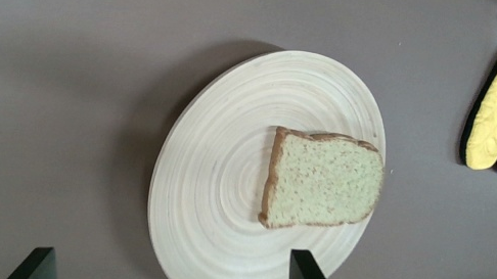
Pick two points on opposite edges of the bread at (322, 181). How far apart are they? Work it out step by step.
Real size ≈ 11.3 cm
Edges: (317, 225), (329, 134)
Size in the image = √((329 − 317)² + (225 − 134)²) = 92 px
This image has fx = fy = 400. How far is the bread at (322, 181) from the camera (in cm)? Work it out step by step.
Distance from the camera = focal length × real size / size in the image = 400 × 11.3 / 92 = 49.1 cm
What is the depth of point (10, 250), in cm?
37.3
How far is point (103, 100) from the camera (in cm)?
37.9
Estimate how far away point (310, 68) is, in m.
0.421
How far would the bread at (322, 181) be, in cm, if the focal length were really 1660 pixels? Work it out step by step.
Distance from the camera = focal length × real size / size in the image = 1660 × 11.3 / 92 = 203.9 cm
